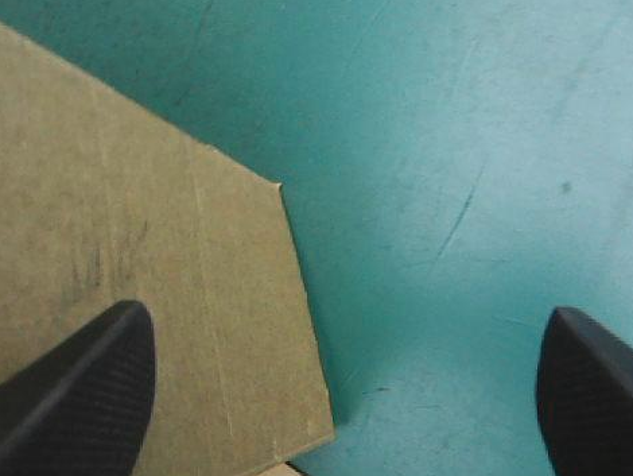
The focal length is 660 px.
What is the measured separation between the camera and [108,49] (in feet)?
1.048

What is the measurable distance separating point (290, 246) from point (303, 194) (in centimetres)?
2.3

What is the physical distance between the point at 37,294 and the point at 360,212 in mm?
163

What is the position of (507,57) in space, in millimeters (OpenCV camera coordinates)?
(77, -73, 261)

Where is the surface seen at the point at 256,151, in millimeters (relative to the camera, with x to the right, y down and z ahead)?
(-27, -38, 293)

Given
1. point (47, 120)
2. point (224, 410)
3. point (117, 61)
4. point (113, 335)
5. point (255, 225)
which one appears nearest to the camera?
point (113, 335)

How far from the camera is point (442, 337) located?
0.865 feet

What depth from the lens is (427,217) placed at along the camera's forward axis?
26.8cm

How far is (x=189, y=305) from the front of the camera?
185mm

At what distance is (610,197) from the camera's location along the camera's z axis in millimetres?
247

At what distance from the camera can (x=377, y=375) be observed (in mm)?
271

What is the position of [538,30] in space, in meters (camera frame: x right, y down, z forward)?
(0.089, -0.083, 0.258)

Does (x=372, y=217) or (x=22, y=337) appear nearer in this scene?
(x=22, y=337)

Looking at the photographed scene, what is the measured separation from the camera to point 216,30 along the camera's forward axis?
303 mm

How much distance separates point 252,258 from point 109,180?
0.268ft

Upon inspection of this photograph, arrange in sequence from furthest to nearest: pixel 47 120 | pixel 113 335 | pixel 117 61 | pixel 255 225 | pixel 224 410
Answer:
pixel 117 61 > pixel 255 225 > pixel 224 410 > pixel 47 120 > pixel 113 335

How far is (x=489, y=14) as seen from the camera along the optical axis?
26.4cm

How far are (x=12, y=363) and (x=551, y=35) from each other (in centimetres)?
22.3

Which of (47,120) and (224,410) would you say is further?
(224,410)

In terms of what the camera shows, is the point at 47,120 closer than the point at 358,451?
Yes

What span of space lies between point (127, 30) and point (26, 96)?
190mm

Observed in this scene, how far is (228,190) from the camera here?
9.19 inches

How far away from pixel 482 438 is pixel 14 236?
0.190 metres
